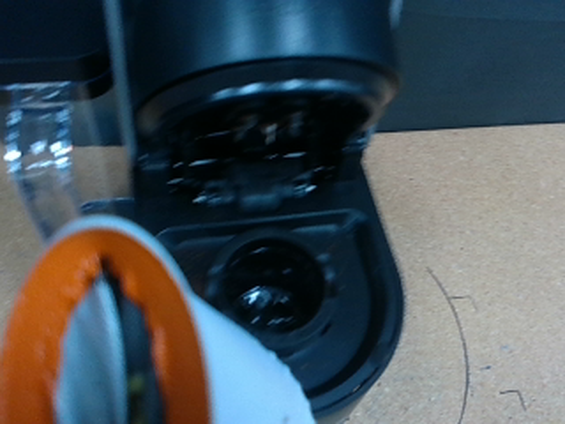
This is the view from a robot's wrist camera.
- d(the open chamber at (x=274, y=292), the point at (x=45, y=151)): 135 millimeters
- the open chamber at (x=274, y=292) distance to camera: 282 millimeters
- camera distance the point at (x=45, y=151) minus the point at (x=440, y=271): -300 millimeters
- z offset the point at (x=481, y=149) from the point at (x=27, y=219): 129 millimeters
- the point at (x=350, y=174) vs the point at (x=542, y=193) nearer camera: the point at (x=350, y=174)
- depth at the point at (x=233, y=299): 270 millimeters
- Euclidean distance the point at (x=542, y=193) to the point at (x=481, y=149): 89 millimeters
